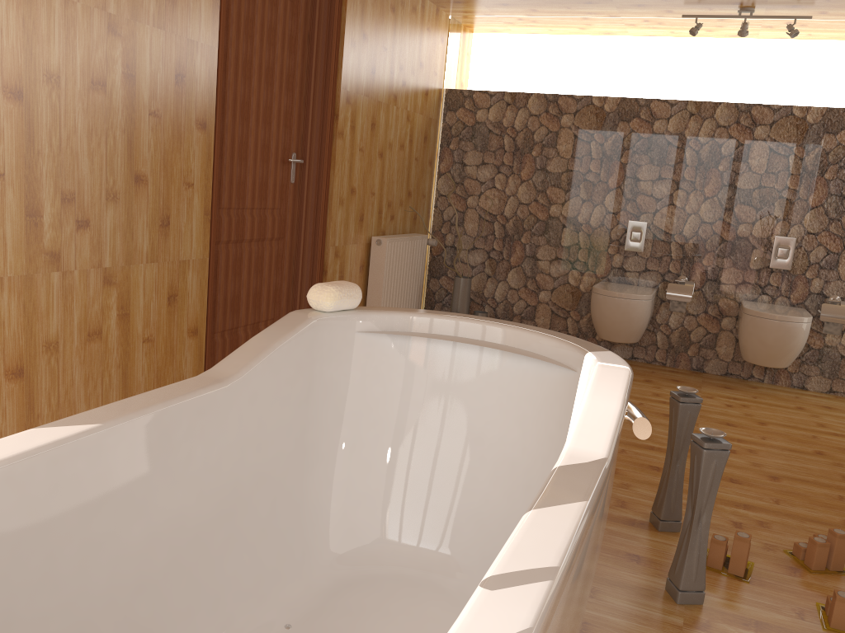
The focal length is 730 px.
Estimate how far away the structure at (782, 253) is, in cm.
450.0
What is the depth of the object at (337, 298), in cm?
195.2
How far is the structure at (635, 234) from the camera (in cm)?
480.6
